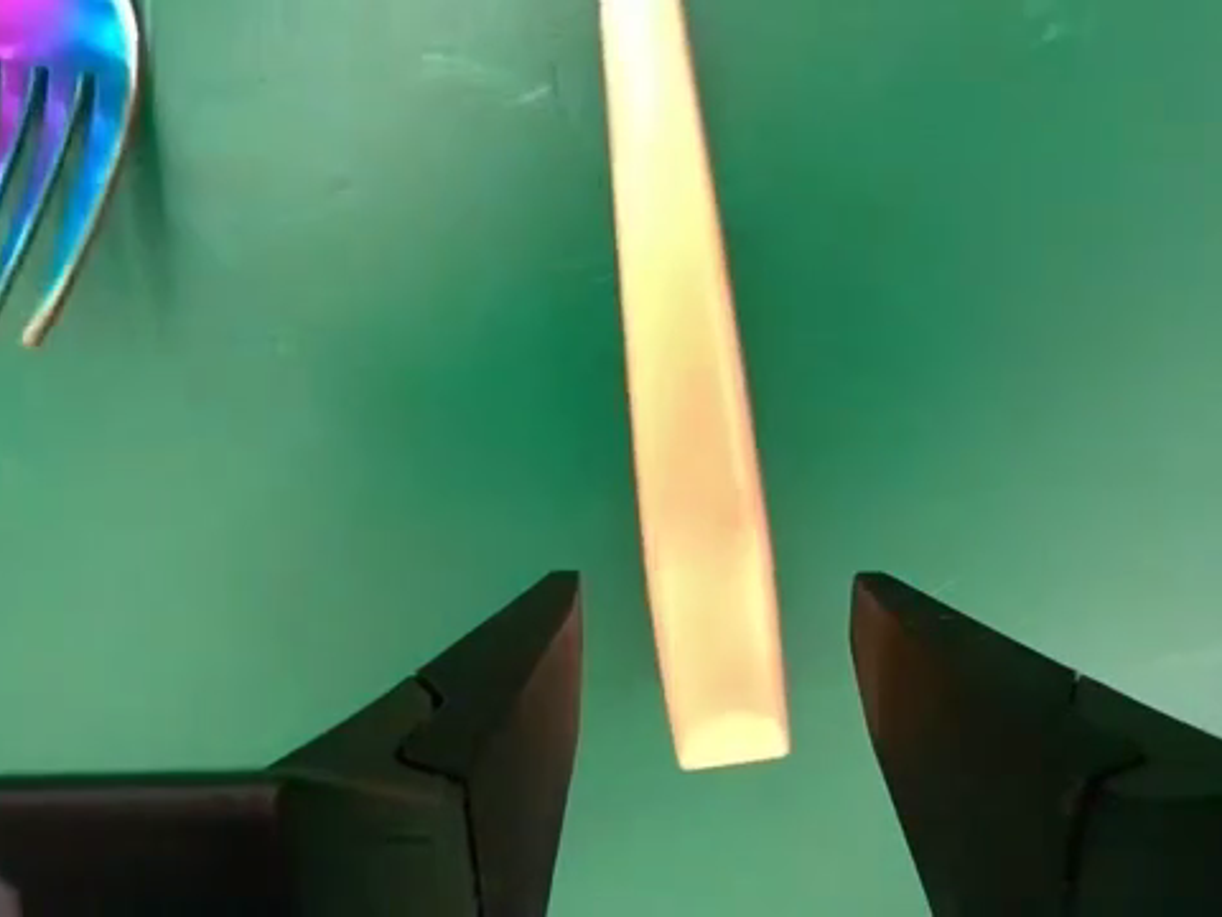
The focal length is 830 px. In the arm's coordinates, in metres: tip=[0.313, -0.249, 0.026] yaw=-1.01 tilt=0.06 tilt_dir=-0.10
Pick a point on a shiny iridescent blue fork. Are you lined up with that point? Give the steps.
Shiny iridescent blue fork: at (42, 54)
Spot straight below the gripper: (710, 580)
Offset right in the image ≈ -0.088 m
Offset up in the image ≈ 0.071 m
Image right, in the arm's axes = (cos(yaw), sin(yaw)) = (cos(-1.01), sin(-1.01)) = (0.532, -0.847)
Image up, in the arm's axes = (-sin(yaw), cos(yaw)) = (0.847, 0.532)
Move = offset right × image right + offset up × image up = -0.088 × (0.532, -0.847) + 0.071 × (0.847, 0.532) = (0.013, 0.112) m
Target = tip + move = (0.313, -0.249) + (0.013, 0.112) = (0.326, -0.137) m
Distance to move = √(0.013² + 0.112²) = 0.113 m
Lined up (within 0.02 m)? 0.113 ≥ 0.02, so no
